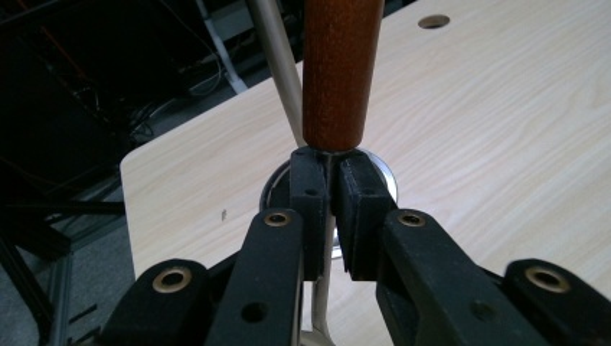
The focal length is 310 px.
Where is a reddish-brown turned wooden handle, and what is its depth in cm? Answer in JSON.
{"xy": [342, 20], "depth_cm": 7.8}
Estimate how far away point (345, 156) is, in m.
0.101
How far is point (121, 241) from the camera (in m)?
1.207
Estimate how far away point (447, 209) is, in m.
0.294
